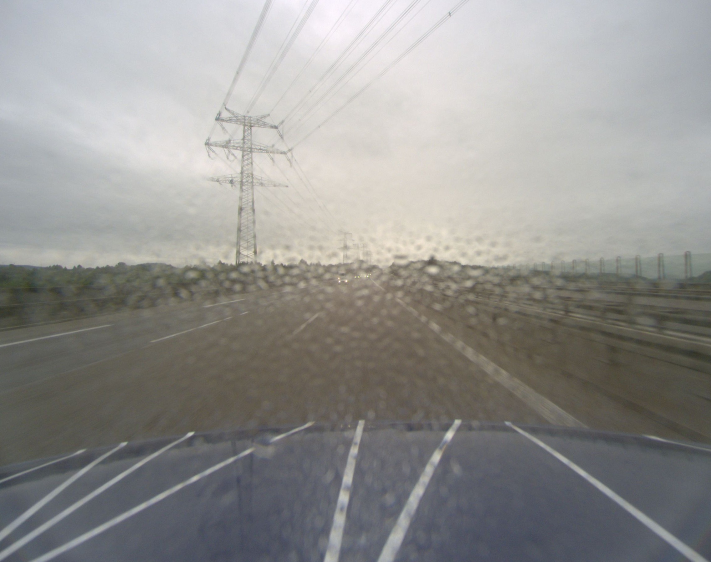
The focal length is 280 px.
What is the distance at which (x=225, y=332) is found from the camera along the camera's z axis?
9.40m

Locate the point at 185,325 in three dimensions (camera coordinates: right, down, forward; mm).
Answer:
(-6381, 1673, 10874)

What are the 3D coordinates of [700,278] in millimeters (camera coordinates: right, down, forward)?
(26048, -180, 20857)

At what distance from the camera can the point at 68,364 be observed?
6.30 meters

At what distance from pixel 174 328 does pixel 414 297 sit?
13.7m

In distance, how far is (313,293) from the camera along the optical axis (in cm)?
2833

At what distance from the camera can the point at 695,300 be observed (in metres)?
19.9

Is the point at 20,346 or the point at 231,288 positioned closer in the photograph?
the point at 20,346

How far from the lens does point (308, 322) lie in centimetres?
1045

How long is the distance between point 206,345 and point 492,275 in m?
58.7

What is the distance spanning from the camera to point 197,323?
445 inches

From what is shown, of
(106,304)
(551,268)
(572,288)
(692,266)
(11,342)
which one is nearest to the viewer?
(11,342)

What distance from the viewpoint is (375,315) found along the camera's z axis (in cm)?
1188

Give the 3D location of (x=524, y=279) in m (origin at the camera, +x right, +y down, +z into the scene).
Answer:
(27.04, -0.28, 44.93)

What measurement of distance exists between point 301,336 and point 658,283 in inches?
1252

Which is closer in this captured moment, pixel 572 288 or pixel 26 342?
pixel 26 342

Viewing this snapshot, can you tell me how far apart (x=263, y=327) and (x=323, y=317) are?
2.53 m

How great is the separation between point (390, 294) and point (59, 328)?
1918cm

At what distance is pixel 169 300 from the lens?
22.6 meters

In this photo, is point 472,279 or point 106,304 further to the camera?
point 472,279

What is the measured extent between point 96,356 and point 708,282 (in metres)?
34.9

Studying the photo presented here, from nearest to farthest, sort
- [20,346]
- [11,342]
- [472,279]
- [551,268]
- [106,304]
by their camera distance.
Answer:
[20,346] < [11,342] < [106,304] < [551,268] < [472,279]

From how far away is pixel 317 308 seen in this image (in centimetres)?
1505
